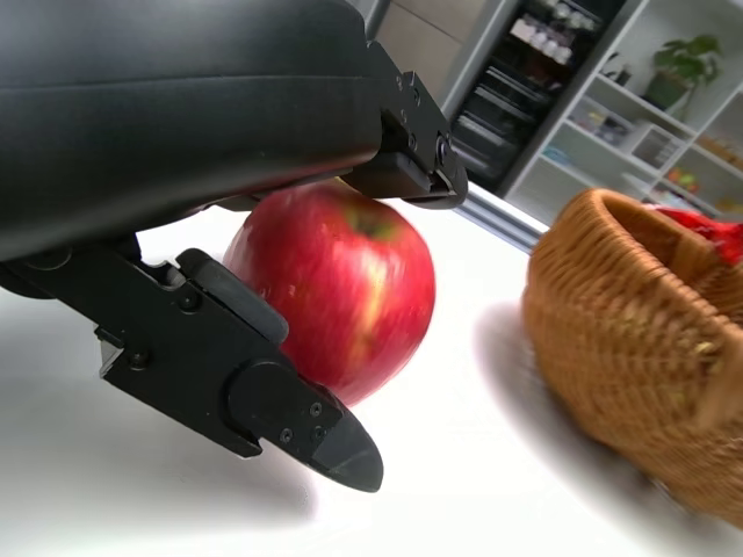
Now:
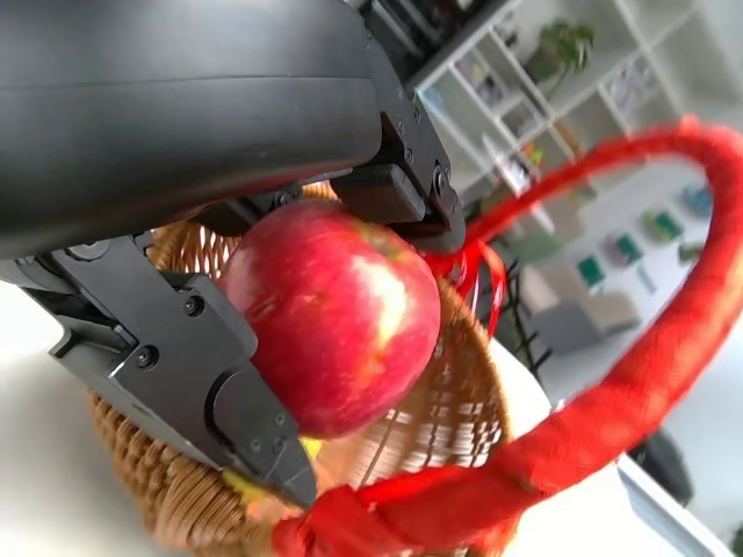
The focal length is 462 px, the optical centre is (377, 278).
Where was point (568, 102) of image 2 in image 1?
[708, 116]
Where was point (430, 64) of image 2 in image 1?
[543, 126]
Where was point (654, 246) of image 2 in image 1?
out of view
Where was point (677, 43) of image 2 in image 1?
out of view
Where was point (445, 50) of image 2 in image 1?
[555, 109]
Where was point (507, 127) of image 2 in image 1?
[643, 160]
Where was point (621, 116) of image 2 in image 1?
out of view
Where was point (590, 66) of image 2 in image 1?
[723, 74]
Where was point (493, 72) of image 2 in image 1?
[612, 112]
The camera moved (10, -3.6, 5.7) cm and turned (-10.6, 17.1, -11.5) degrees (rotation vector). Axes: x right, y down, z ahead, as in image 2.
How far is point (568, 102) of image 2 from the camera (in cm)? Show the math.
Match in image 1: (708, 116)
Lens distortion: small
Corrected for the turn = (708, 116) rotated by (10.6, -17.1, 11.5) degrees = (576, 100)
Parallax in x = 576 − 568 = 8 px, too small to triangulate
Depth ≈ 324.8 cm
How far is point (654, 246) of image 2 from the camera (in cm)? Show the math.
Match in image 1: out of view, so can't triangulate
Depth ≈ 299.1 cm
